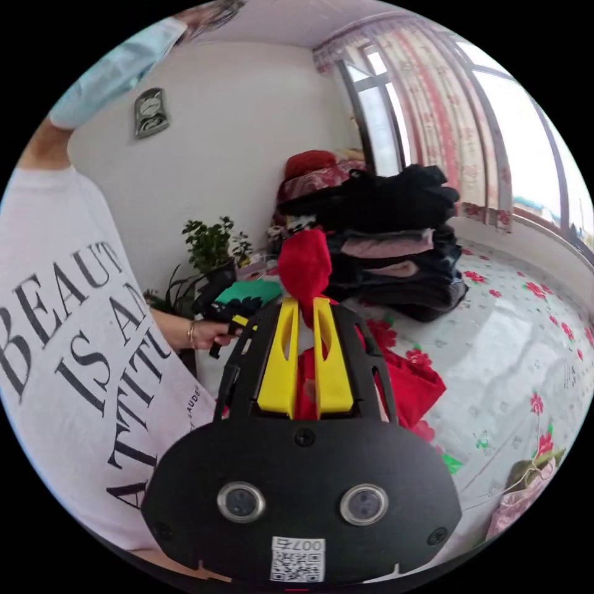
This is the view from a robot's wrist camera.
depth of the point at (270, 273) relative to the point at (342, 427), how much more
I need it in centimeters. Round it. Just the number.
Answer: 103
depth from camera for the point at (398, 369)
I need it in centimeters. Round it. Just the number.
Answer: 43
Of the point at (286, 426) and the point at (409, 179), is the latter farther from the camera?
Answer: Yes.
